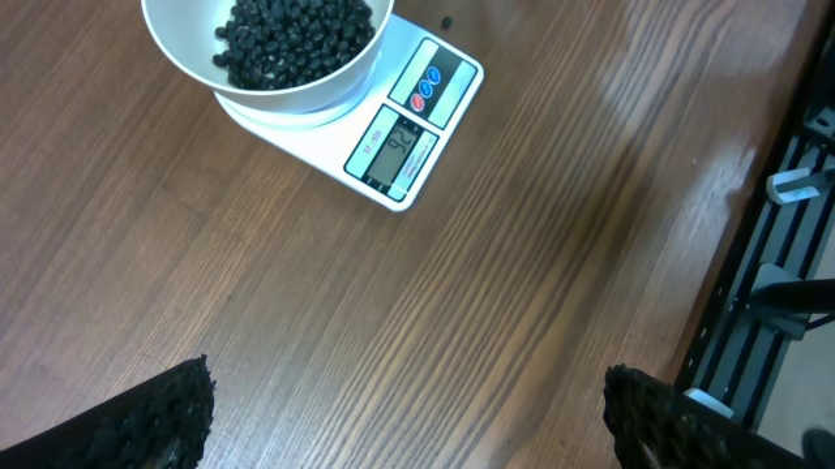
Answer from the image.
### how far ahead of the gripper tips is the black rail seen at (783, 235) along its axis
24.3 cm

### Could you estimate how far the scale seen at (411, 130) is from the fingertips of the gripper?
28.3 cm

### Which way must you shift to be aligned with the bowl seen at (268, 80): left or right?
Left

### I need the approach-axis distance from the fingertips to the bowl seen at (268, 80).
27.6 cm

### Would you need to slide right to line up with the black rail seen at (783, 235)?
Yes

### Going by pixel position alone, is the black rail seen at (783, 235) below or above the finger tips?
Above

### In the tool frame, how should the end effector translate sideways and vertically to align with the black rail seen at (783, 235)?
30.3 cm right, 8.0 cm down

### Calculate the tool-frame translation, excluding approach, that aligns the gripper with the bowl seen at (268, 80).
11.7 cm left, 3.7 cm up

